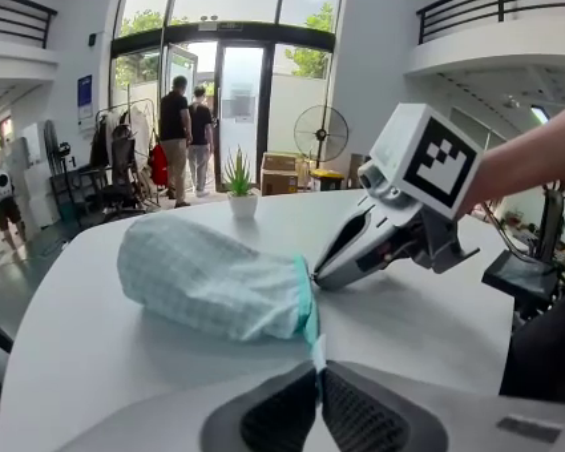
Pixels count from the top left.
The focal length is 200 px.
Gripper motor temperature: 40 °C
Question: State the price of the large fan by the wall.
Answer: Can't tell from the photo.

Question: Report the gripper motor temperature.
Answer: The gripper motor temperature is 40 °C.

Question: For this image, determine the depth of pixel <463, 118>. Measure in inches. Tell me briefly.
Answer: The depth of pixel <463, 118> is 110.1 in.

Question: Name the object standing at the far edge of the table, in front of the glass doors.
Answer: It is a spiky green plant in a white pot.

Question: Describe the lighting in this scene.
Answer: Bright daylight from the windows behind.

Question: Which is further into the scene, the pouch located at <209, 281> or pixel <237, 112>? Use a full sentence.
Answer: Depth comparison of the pouch located at <209, 281> and pixel <237, 112>: the farther is pixel <237, 112>.

